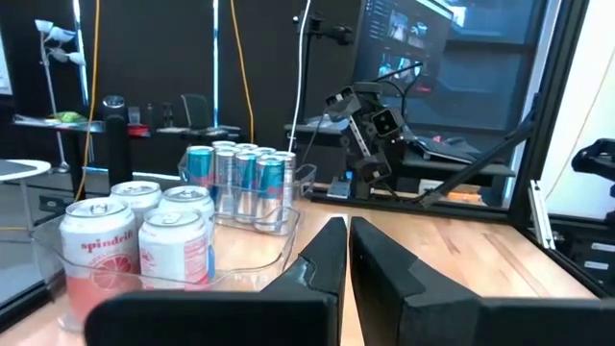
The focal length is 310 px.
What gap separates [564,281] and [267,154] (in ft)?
1.810

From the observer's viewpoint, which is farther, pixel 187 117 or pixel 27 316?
pixel 187 117

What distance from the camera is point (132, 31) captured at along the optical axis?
312.9cm

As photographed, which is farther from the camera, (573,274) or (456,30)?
(456,30)

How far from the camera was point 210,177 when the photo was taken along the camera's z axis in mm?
625

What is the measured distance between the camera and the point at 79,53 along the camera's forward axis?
360.7 centimetres

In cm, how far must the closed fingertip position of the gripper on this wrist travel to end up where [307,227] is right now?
52.9

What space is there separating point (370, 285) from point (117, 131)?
7.599ft

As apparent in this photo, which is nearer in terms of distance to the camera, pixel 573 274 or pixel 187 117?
pixel 573 274

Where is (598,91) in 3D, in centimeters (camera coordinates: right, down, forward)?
(203.5, -60.0, 217.7)

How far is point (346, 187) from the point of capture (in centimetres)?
83.9

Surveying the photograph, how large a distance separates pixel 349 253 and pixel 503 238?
68.2 cm

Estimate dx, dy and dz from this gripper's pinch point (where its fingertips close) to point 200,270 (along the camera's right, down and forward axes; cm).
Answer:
(-12.6, 8.0, 21.8)

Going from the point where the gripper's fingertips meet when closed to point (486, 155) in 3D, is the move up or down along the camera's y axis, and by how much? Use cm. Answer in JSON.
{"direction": "up", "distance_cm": 7.1}

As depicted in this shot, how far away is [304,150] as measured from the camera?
1.168 metres

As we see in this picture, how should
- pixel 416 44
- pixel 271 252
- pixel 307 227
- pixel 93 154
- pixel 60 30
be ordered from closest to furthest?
pixel 271 252 < pixel 307 227 < pixel 416 44 < pixel 93 154 < pixel 60 30

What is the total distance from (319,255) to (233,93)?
10.396 feet

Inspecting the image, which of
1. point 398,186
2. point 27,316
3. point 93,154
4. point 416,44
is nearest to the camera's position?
point 27,316

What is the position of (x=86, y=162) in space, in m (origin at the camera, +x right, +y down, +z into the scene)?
(-2.058, -0.126, 2.828)

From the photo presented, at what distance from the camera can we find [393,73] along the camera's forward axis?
1.183m

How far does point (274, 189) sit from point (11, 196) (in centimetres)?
351.2

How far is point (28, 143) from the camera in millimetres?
3477

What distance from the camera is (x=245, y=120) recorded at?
3.052 metres

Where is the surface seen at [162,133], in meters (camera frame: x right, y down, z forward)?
(-1.035, -0.306, 2.177)

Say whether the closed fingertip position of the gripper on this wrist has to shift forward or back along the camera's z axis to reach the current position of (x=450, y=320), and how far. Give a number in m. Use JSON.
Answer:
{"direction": "back", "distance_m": 0.072}

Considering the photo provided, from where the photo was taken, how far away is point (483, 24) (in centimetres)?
307.9

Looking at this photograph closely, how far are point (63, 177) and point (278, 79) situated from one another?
2672 millimetres
